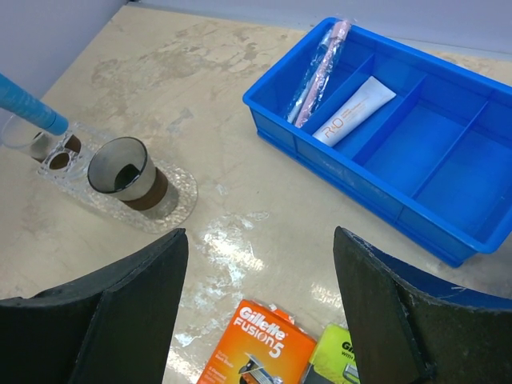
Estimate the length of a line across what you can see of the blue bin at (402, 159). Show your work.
Real size ≈ 20.7 cm
Edges: (353, 198), (446, 61)
Size in the image = √((446 − 353)² + (198 − 61)²) = 166 px
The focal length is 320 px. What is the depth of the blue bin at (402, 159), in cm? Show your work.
Depth = focal length × real size ÷ size in the image = 320 × 20.7 ÷ 166 = 39.9 cm
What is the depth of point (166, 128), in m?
0.556
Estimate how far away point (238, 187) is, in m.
0.475
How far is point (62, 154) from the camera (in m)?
0.474
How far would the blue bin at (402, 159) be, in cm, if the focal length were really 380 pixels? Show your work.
Depth = focal length × real size ÷ size in the image = 380 × 20.7 ÷ 166 = 47.4 cm
